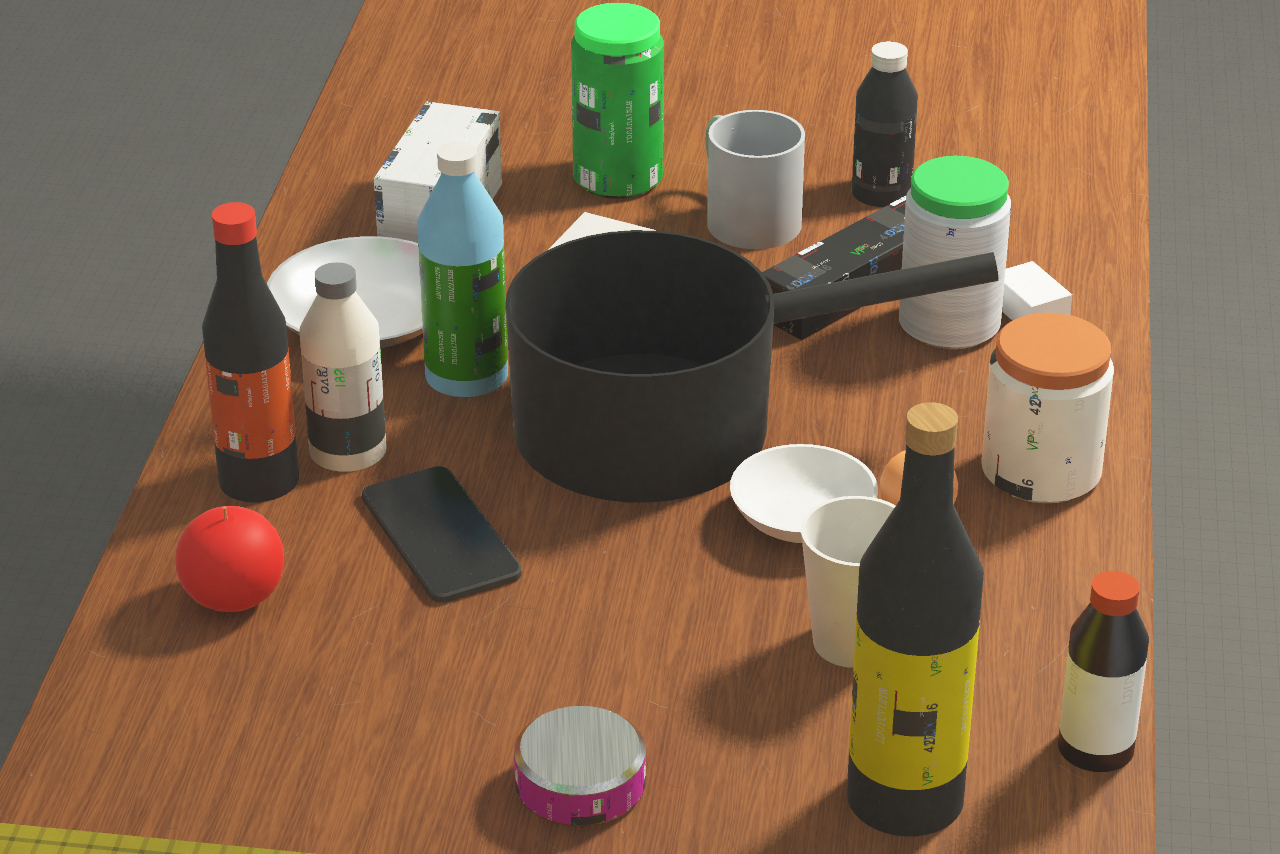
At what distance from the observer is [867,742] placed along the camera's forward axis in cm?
179.9

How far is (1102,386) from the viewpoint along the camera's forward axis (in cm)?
206.6

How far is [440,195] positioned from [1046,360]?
1.533 ft

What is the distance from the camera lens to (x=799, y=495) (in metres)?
2.116

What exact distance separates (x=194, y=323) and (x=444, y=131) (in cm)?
138.4

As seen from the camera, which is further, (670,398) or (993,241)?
(993,241)

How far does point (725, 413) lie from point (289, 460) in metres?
0.324

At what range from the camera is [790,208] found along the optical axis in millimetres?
2394

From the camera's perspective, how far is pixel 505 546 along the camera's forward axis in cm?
206.0

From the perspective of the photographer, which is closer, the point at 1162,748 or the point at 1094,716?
the point at 1094,716

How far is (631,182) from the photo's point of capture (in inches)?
96.71

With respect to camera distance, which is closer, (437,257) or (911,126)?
(437,257)

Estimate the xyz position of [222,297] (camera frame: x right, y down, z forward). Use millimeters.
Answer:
(-296, -92, 2030)

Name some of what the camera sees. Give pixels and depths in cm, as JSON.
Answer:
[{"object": "bottle", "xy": [462, 279], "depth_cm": 216.4}]

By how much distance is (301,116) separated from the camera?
4180mm

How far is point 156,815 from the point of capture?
184.4 centimetres

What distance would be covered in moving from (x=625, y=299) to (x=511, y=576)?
0.990 ft

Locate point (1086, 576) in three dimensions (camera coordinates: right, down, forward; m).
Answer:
(0.319, 0.107, 2.044)
